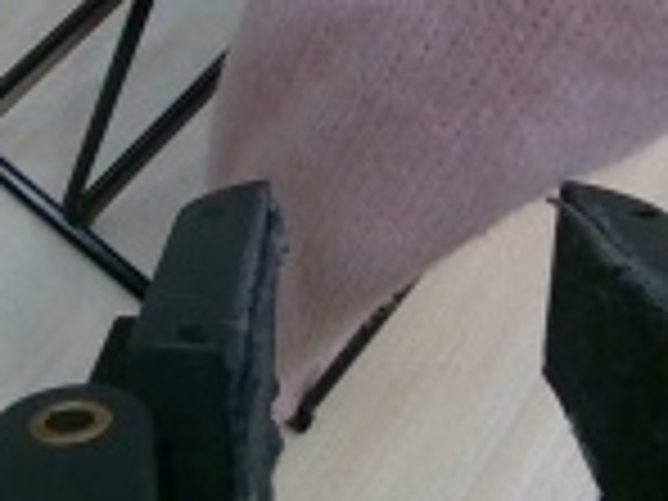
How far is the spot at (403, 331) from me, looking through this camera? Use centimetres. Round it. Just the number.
21
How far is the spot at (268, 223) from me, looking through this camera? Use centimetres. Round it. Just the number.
9
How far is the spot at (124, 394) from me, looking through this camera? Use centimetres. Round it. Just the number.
7
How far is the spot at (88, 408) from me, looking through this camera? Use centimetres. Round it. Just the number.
7
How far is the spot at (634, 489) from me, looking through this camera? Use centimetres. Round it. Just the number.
9
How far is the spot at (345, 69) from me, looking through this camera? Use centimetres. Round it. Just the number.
10
